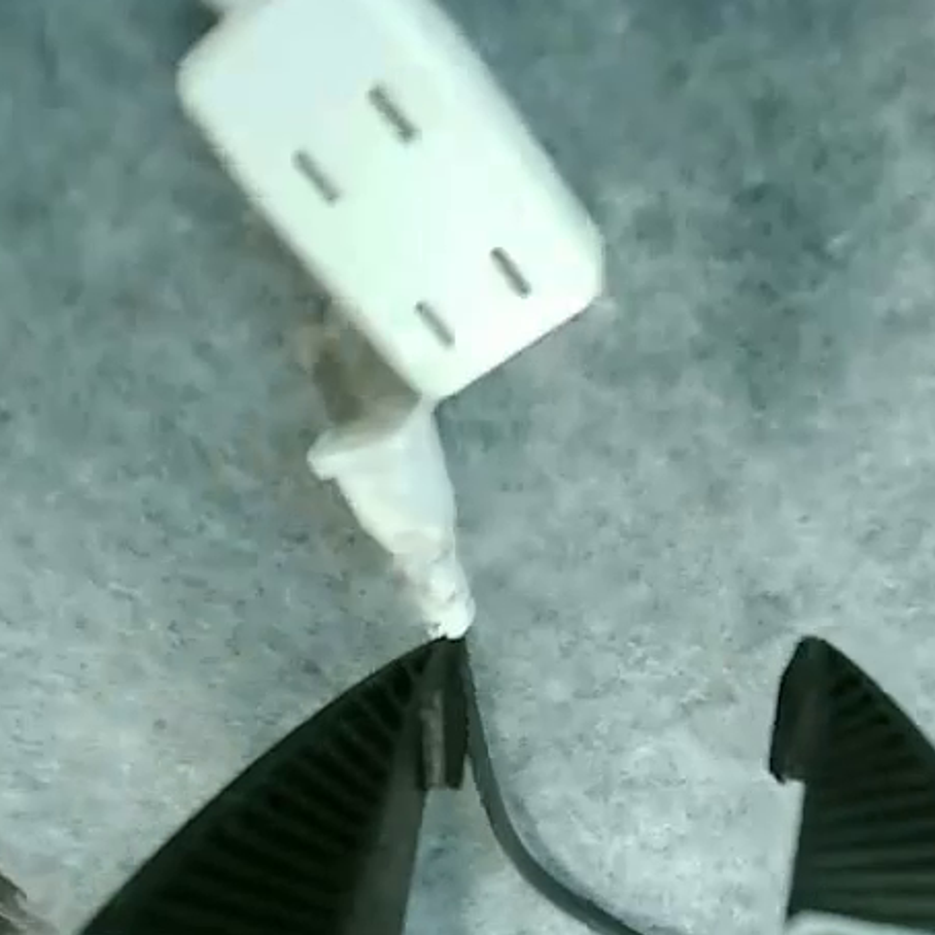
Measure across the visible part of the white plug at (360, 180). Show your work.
Physical size: about 3.1 cm
Endpoints: (282, 238), (492, 83)
Size in the image = sqrt((492 - 282)^2 + (238 - 83)^2) = 261 px
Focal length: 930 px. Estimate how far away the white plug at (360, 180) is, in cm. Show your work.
Depth = focal length * physical size / size in the image = 930 * 3.1 / 261 = 11.0 cm
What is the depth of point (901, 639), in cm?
15.7
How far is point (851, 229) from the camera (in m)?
0.12
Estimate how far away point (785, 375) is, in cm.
13.4
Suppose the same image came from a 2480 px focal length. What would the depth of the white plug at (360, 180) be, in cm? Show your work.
Depth = focal length * physical size / size in the image = 2480 * 3.1 / 261 = 29.5 cm
